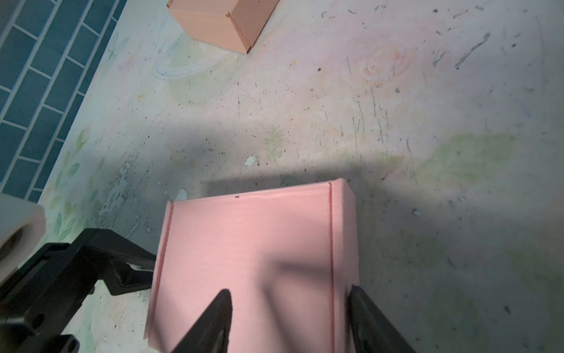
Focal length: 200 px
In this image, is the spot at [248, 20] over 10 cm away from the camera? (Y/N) Y
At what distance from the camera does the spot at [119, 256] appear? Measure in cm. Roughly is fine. About 17 cm
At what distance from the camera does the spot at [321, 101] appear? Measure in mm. About 182 mm
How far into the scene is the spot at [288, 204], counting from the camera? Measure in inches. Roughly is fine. About 5 in
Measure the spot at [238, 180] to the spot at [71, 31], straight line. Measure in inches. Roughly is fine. About 27 in
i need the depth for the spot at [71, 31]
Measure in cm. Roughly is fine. About 50 cm
